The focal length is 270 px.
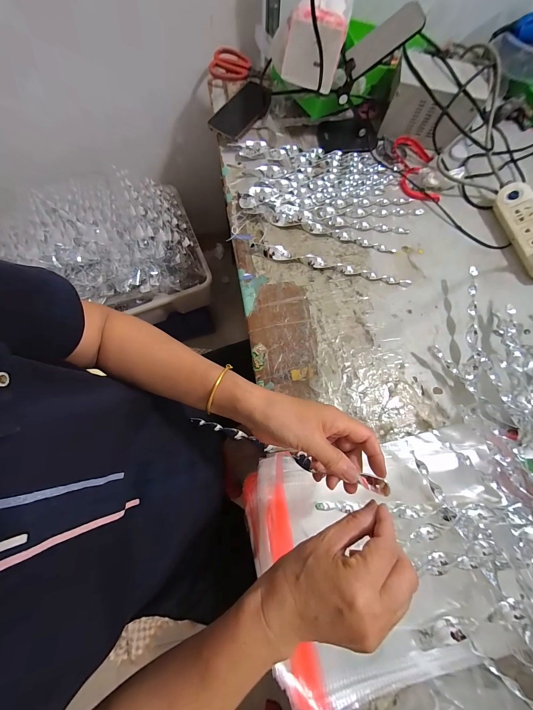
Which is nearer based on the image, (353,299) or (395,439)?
(395,439)

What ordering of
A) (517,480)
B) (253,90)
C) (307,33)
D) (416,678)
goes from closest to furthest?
(416,678) < (517,480) < (307,33) < (253,90)

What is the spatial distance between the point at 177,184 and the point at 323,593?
42.94 inches

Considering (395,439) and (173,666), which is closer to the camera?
(173,666)

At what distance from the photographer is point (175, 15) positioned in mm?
344

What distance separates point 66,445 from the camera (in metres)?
0.211

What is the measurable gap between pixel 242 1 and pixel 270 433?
0.844 metres

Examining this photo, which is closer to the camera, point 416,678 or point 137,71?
point 416,678

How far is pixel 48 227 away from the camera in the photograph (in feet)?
1.978

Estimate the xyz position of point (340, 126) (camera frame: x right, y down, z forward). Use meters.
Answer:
(0.158, -0.487, 0.575)

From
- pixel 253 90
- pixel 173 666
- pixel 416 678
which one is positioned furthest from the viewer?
pixel 253 90

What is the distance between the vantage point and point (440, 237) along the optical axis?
0.511m

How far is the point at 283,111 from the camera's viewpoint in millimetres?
547

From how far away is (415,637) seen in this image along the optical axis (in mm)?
338

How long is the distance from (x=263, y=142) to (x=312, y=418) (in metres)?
0.558

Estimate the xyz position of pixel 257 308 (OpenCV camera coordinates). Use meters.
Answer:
(-0.017, -0.082, 0.471)

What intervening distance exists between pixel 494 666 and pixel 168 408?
50.6 centimetres

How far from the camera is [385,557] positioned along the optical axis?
204mm

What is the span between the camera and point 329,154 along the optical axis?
1.771 ft

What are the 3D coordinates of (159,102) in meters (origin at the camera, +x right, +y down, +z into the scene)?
(-0.209, -0.491, 0.524)

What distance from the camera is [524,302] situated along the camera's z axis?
485mm

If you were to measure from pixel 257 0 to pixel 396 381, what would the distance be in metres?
0.787

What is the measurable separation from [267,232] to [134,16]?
314 millimetres
